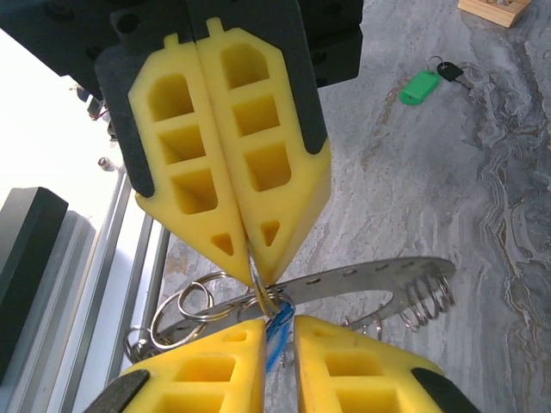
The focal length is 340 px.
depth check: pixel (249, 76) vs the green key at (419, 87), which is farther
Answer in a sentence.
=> Between the green key at (419, 87) and pixel (249, 76), the one that lies farther from the camera is the green key at (419, 87).
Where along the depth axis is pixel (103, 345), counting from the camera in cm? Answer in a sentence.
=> Pixel (103, 345) has a depth from the camera of 24.9 cm.
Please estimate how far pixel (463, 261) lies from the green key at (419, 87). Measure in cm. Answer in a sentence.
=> Pixel (463, 261) and the green key at (419, 87) are 17.1 cm apart.
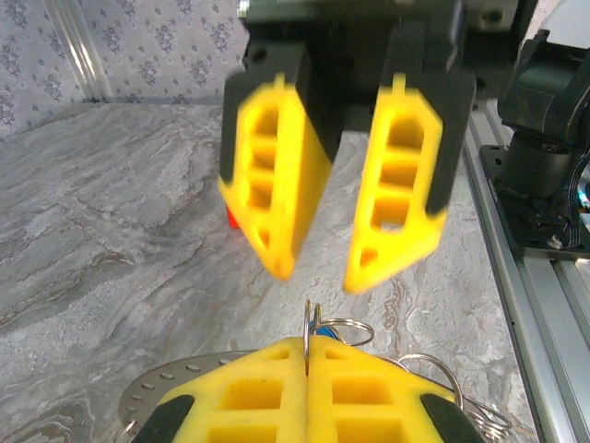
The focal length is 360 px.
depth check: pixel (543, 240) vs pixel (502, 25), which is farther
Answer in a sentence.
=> Between pixel (502, 25) and pixel (543, 240), the one that lies farther from the camera is pixel (543, 240).
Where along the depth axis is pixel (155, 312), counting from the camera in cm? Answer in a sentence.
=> Pixel (155, 312) has a depth from the camera of 29.6 cm.
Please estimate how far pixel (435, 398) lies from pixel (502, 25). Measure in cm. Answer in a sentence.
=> Pixel (435, 398) and pixel (502, 25) are 10.7 cm apart.
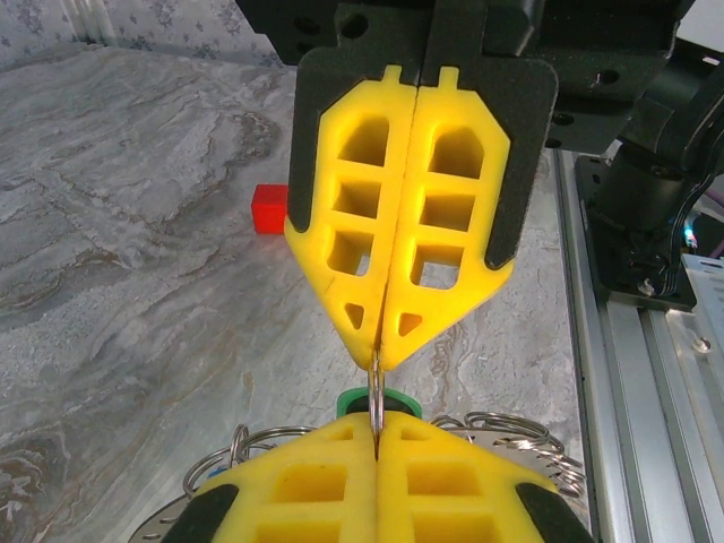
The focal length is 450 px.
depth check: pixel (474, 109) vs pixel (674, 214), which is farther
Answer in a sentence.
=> Between pixel (674, 214) and pixel (474, 109), the one that lies farther from the camera is pixel (674, 214).
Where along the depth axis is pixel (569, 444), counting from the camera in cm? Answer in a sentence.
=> Pixel (569, 444) has a depth from the camera of 24.9 cm.
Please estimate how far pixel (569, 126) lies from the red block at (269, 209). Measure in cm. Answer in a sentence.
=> Pixel (569, 126) and the red block at (269, 209) are 26.1 cm apart.
